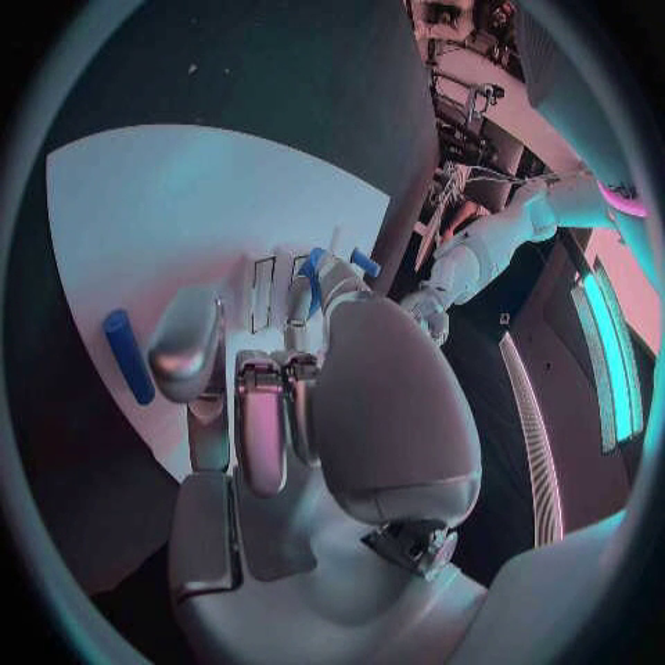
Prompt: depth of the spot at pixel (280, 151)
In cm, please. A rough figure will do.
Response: Around 10 centimeters

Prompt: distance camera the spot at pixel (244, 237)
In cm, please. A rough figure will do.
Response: Around 12 centimeters

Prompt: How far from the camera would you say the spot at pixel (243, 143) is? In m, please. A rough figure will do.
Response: Around 0.08 meters

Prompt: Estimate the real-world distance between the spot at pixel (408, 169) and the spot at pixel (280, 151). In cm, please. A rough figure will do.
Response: Around 33 centimeters

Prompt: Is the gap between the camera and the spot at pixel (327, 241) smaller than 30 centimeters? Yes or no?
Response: Yes

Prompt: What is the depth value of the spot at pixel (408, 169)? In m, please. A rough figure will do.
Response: Around 0.31 meters

